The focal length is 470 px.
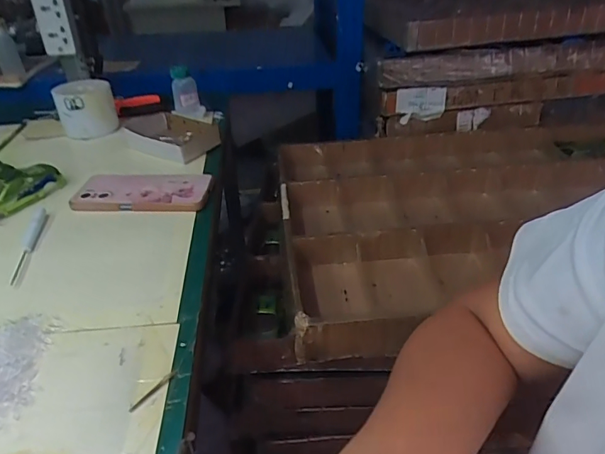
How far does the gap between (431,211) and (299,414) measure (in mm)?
369

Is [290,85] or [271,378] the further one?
[290,85]

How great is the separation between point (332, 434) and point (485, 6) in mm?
792

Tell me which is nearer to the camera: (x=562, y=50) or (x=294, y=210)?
(x=294, y=210)

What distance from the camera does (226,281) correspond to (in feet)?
3.707

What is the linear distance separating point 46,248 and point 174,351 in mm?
214

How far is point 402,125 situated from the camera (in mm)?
851

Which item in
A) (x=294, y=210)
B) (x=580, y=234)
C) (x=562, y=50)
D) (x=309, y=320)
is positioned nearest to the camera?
(x=580, y=234)

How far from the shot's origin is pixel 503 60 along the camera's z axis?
777 mm

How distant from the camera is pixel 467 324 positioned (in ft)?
1.103

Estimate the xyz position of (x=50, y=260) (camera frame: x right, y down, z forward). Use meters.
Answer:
(-0.253, 0.034, 0.470)

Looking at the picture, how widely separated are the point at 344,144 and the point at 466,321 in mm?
527

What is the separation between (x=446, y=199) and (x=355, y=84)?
0.285 meters

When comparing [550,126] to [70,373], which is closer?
[70,373]

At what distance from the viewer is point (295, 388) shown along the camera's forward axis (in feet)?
1.726

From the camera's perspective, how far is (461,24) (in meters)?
0.881

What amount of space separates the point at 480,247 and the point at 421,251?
7.7 cm

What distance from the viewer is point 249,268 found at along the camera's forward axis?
61.5 cm

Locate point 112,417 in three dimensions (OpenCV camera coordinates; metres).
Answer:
(-0.131, 0.132, 0.324)

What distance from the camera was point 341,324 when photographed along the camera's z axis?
0.452 m

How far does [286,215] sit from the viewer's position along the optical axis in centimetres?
61.3

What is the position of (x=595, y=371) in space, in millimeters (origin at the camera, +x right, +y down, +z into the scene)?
(166, 82, 265)

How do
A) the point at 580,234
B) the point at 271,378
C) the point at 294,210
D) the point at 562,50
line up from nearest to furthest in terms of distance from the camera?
the point at 580,234 < the point at 271,378 < the point at 294,210 < the point at 562,50
